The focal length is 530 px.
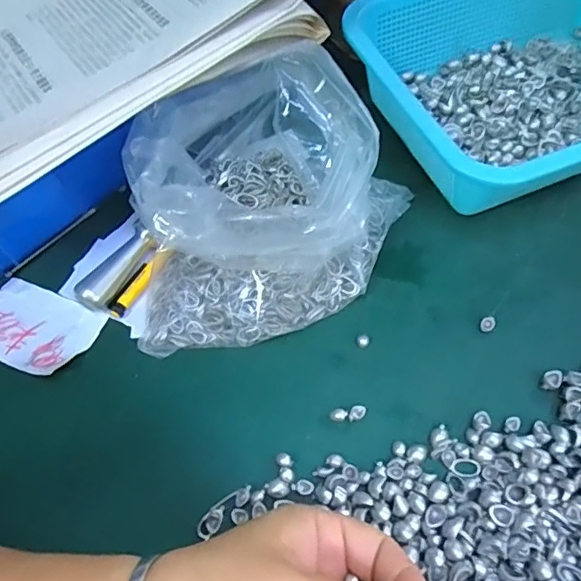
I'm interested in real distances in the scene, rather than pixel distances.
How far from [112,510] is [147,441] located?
40mm

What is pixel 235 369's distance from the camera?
12.87 inches

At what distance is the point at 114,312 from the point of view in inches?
13.41

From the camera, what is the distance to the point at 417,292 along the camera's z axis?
34.9cm

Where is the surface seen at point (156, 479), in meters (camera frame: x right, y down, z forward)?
(-0.075, 0.106, 0.296)

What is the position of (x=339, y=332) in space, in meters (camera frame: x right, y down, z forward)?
(0.031, 0.026, 0.331)

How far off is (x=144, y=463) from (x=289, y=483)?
8.3 centimetres

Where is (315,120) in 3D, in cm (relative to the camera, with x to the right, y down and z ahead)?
(1.5, -10.2, 32.0)

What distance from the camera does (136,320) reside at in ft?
1.118

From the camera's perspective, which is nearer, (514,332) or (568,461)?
(568,461)

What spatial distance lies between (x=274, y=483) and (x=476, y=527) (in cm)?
10.7

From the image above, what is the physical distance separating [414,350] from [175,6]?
0.247m

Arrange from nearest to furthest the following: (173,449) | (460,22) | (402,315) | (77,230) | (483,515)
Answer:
(483,515) → (173,449) → (402,315) → (77,230) → (460,22)

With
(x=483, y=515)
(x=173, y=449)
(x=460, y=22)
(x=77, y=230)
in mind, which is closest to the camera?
(x=483, y=515)

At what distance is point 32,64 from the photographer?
305 mm

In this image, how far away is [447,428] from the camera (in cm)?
30.4

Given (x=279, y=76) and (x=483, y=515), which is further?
(x=279, y=76)

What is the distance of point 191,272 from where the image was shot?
0.340 meters

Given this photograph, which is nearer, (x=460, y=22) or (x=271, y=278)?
(x=271, y=278)

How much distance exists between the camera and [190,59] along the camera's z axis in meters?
0.296

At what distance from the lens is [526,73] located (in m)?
0.433

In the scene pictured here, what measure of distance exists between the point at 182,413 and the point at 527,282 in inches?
9.36

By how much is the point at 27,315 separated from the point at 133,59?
0.173 metres
